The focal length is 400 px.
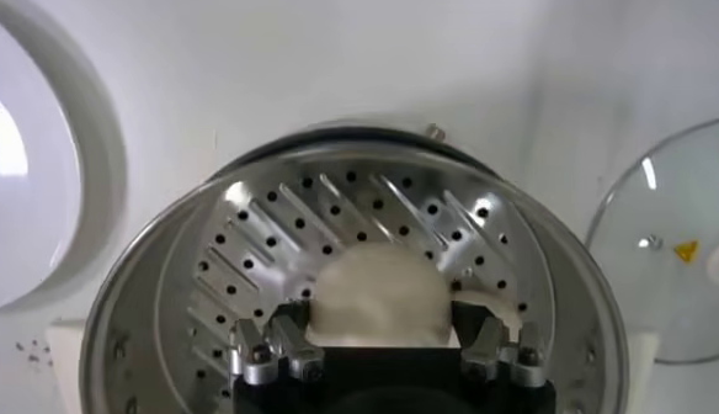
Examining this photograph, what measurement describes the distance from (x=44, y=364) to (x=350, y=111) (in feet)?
1.45

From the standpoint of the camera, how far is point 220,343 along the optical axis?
28.6 cm

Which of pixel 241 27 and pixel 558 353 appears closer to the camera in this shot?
pixel 558 353

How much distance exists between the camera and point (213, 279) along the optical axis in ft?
0.89

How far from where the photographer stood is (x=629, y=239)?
429 mm

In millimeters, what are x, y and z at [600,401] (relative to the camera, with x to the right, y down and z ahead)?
(142, 114, 233)

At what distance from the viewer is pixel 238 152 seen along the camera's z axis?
1.293ft

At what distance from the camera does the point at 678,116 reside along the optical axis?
0.40 m

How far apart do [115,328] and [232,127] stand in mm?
219

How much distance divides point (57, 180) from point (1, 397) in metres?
0.29

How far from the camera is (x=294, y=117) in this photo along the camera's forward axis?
387 mm

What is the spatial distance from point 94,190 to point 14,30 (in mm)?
150

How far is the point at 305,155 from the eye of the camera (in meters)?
0.19

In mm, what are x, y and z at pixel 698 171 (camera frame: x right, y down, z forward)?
(354, -37, 416)

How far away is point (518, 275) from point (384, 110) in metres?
0.20

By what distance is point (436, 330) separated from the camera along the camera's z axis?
0.21m

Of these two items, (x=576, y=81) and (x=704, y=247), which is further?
(x=704, y=247)

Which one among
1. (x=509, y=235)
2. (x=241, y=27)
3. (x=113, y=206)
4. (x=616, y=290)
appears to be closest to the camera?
(x=509, y=235)

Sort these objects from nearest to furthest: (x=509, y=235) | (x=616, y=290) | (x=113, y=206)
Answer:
(x=509, y=235), (x=113, y=206), (x=616, y=290)

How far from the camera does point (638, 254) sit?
0.43 meters

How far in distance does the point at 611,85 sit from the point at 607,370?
0.951ft

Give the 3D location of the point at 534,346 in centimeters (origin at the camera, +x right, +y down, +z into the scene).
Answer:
(6.9, 5.5, 15.6)

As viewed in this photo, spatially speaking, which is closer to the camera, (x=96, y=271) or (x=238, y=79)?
(x=238, y=79)
